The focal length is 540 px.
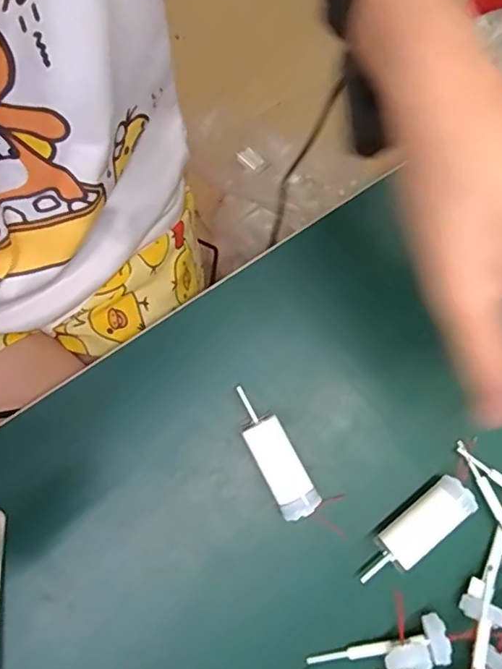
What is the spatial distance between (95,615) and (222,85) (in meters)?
0.797

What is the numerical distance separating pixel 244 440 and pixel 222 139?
72.2 centimetres

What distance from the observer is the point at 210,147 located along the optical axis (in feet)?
2.950

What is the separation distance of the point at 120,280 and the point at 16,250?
0.107 metres

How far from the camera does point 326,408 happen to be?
0.981 feet

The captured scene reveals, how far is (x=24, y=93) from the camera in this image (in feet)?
0.954

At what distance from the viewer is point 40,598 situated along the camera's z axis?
0.904ft

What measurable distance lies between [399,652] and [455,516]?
2.74 inches

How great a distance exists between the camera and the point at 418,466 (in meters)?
0.295

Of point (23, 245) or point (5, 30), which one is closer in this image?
point (5, 30)

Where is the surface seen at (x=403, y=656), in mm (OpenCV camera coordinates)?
(73, 153, 270)

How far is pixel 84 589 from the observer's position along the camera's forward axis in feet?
0.910

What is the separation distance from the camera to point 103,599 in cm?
27.7

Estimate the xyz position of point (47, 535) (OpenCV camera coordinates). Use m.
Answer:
(-0.102, 0.100, 0.276)

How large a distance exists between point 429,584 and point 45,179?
1.077 feet

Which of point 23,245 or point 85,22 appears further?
point 23,245

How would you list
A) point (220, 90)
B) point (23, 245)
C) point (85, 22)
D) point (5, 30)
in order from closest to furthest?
point (5, 30), point (85, 22), point (23, 245), point (220, 90)

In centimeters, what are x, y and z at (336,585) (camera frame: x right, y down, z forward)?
(4.3, 12.5, 28.1)

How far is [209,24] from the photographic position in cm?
81.1

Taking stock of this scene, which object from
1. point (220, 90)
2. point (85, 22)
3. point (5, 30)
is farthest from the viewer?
point (220, 90)

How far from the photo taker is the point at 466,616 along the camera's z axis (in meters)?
0.281

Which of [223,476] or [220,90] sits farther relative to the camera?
[220,90]
